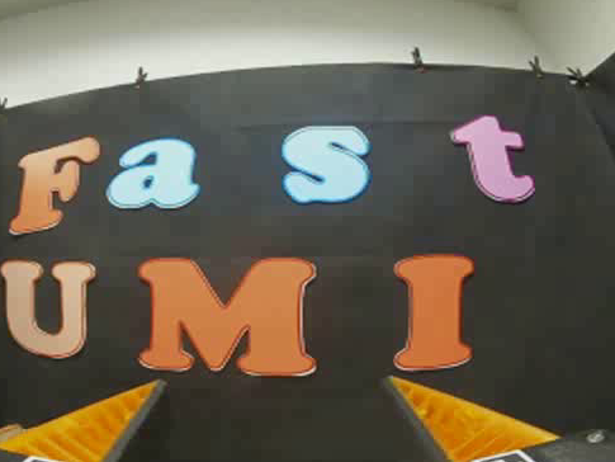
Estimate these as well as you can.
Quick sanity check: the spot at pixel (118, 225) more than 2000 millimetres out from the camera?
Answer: No.
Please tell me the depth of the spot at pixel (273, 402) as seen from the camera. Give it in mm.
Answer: 685 millimetres.
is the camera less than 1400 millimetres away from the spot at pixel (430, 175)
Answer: Yes.
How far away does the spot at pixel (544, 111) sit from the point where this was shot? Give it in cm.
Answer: 85 centimetres.
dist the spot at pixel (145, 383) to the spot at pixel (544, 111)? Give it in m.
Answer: 1.12 metres.
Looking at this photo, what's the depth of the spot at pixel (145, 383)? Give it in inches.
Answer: 28 inches.
